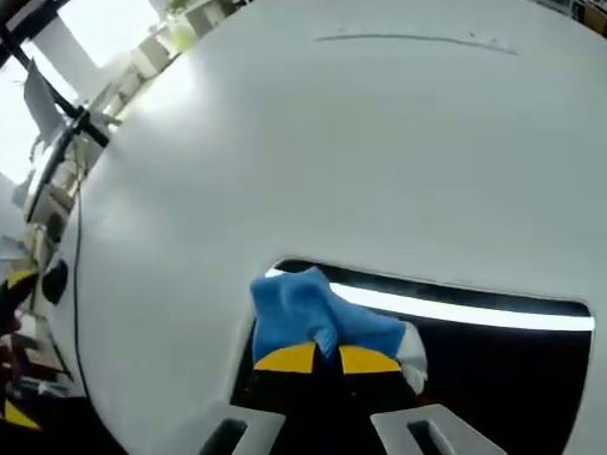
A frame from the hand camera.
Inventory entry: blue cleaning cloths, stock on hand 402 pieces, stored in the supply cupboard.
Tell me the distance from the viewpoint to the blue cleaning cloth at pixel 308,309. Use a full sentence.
The estimated depth of the blue cleaning cloth at pixel 308,309 from the camera is 11.6 cm.
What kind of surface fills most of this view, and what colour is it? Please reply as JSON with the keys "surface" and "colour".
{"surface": "table", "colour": "white"}
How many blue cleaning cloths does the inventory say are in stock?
The inventory lists 402 pieces in stock.
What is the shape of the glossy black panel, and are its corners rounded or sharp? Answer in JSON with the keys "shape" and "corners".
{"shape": "rectangle", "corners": "rounded"}
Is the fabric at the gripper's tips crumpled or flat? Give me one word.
Crumpled
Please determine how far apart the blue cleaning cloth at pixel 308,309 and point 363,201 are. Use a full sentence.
The segment joining the blue cleaning cloth at pixel 308,309 and point 363,201 has a length of 8.7 cm.
